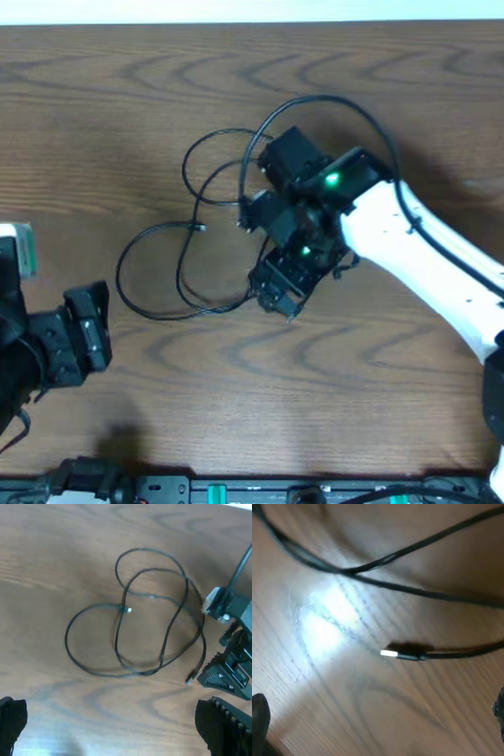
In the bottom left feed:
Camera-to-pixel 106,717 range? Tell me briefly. About 0.419 m from the camera.
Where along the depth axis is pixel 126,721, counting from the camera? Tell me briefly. 0.424 m.
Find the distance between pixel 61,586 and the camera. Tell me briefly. It's 0.480 m away.
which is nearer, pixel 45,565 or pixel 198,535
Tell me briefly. Pixel 45,565 is closest.
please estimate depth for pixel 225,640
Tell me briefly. The depth is 0.399 m.
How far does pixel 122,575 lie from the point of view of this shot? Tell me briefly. I'd estimate 0.521 m.
